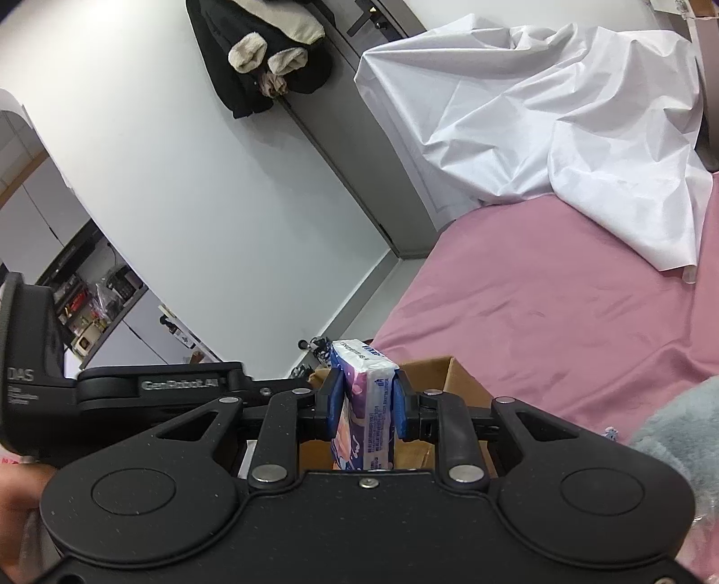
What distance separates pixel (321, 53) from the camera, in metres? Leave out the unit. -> 0.911
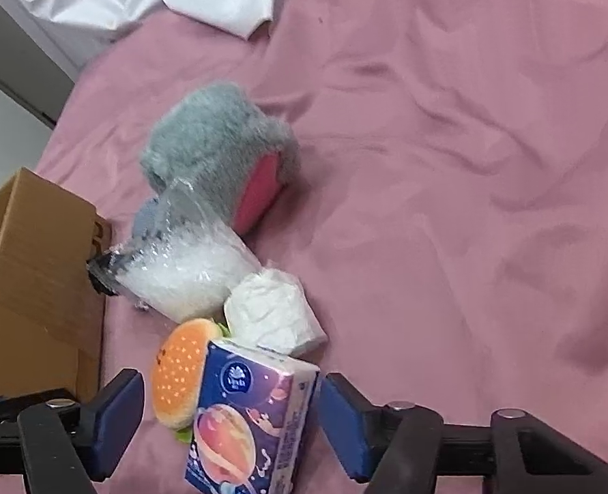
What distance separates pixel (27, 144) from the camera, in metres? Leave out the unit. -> 1.504
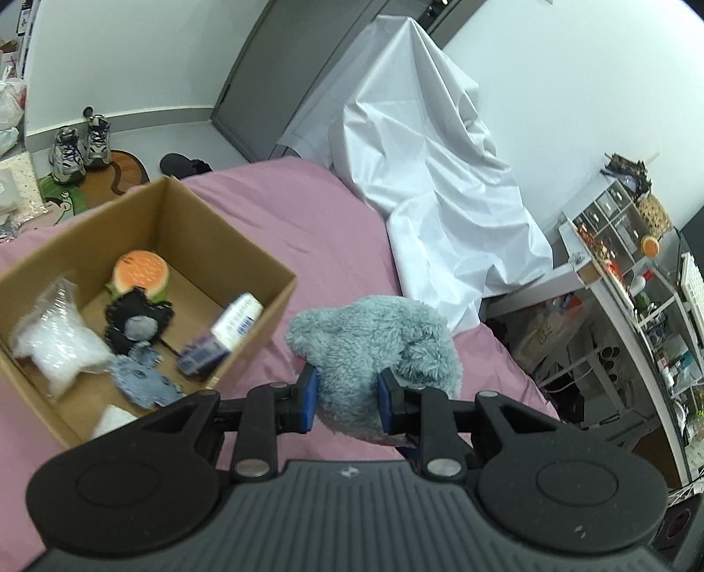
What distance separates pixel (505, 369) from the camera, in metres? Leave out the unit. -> 0.485
